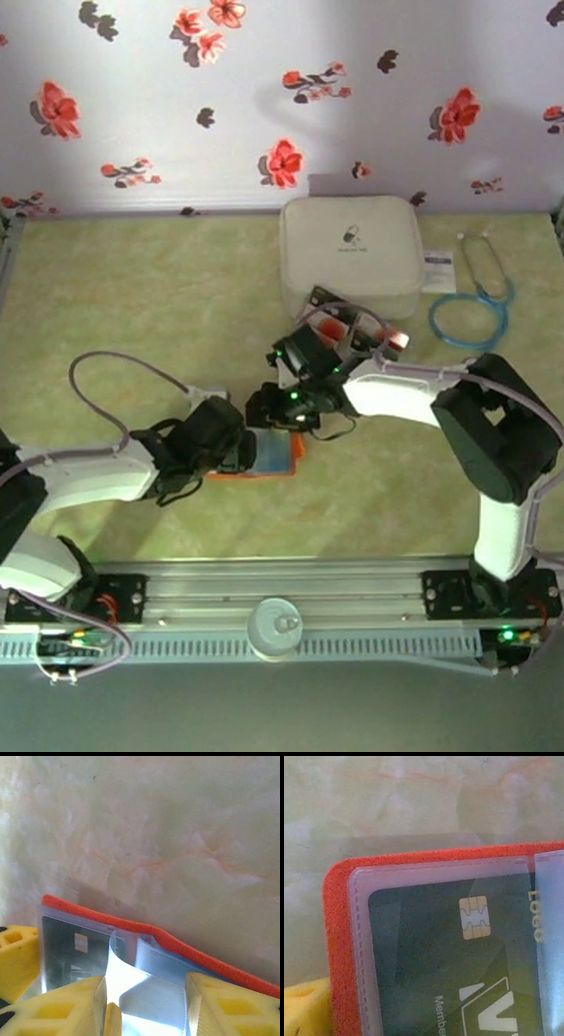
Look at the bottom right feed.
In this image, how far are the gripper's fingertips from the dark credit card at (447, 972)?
0.4 inches.

